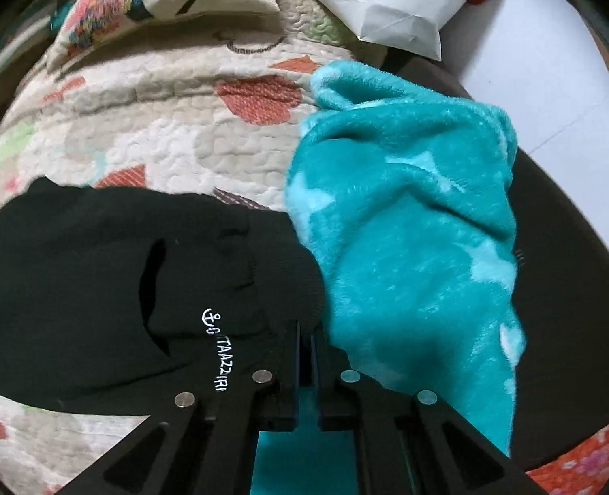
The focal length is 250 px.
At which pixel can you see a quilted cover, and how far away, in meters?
(163, 112), 0.215 meters

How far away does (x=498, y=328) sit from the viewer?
0.100 metres

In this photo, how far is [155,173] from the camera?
0.655 feet

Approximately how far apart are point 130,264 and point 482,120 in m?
0.268

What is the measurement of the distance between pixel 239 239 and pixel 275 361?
93 mm

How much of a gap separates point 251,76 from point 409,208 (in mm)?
229

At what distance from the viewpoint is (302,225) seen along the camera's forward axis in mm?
150

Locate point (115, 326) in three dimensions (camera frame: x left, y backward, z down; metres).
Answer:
(0.114, -0.112, 0.045)

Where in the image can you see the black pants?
(82, 286)

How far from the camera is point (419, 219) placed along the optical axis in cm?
14.5

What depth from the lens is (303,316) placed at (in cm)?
12.2

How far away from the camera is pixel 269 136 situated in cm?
23.9

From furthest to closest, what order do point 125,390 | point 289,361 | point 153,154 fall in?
point 153,154 → point 125,390 → point 289,361

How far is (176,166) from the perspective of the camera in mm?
208

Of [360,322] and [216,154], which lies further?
[216,154]

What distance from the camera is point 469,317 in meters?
0.106

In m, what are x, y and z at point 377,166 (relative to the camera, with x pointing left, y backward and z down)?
(-0.048, -0.156, -0.055)

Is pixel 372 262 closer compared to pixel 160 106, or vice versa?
pixel 372 262

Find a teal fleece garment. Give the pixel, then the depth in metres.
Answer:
[406, 246], 0.136 metres

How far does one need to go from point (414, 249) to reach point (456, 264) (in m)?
0.027
